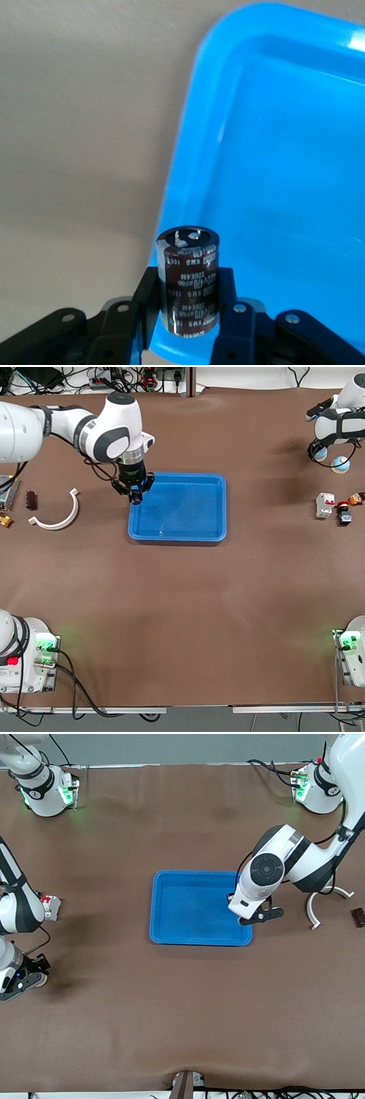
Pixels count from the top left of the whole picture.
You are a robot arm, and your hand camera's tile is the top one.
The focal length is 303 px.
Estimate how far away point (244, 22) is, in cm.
15.1
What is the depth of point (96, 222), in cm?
24.0
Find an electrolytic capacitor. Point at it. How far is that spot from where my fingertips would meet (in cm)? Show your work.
Where the fingertips would meet: at (188, 295), depth ≈ 16.4 cm
Electrolytic capacitor: at (187, 278), depth ≈ 13.4 cm
Forward = object depth - fingertip depth = 13.4 - 16.4 = -3.0 cm
Right of the fingertips ≈ 0.1 cm
Down from the fingertips ≈ -1.9 cm
Straight-line distance = sqrt(forward^2 + right^2 + down^2) = sqrt((-3.0)^2 + 0.1^2 + (-1.9)^2) = 3.6 cm
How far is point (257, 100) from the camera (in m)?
0.19
